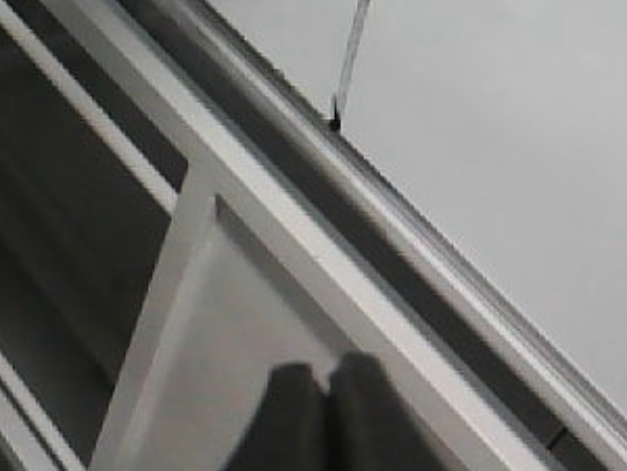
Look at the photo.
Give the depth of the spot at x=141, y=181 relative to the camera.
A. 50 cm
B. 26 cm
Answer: A
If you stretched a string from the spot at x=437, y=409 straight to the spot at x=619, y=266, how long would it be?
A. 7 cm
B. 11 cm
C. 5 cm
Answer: B
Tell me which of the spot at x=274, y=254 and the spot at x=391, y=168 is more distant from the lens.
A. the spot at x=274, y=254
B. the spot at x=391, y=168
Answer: A
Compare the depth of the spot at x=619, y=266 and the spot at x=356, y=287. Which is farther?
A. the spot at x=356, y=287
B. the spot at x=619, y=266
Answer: A
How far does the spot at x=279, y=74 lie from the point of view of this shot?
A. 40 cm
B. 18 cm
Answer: A
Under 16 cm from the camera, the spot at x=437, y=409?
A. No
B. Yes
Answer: A
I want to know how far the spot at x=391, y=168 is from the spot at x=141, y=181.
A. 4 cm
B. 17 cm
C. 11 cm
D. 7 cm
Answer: B
